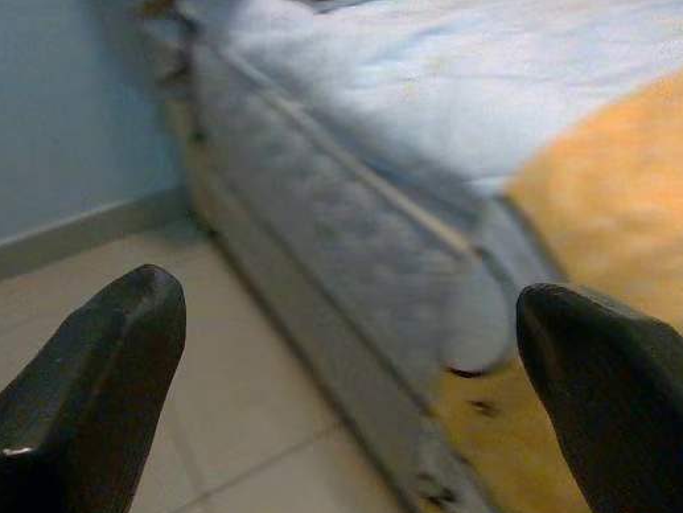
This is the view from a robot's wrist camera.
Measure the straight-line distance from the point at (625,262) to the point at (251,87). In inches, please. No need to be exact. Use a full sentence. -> The point at (625,262) and the point at (251,87) are 21 in apart.
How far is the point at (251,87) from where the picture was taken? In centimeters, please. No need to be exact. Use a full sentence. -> The camera sees the point at (251,87) at a depth of 72 cm.
